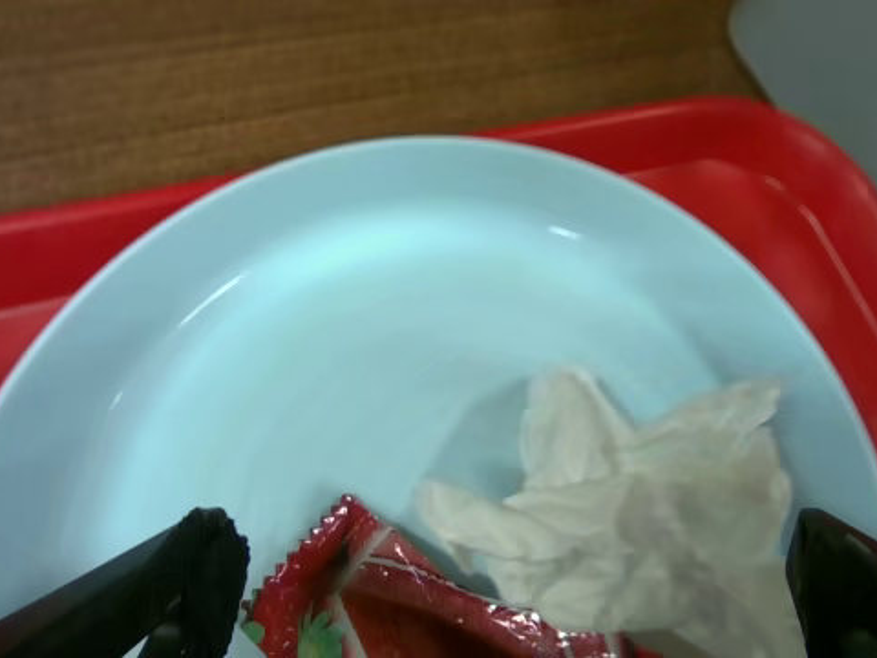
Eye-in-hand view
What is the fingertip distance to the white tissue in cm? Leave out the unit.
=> 3.1
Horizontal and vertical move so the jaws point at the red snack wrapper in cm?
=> left: 2.9, down: 2.1
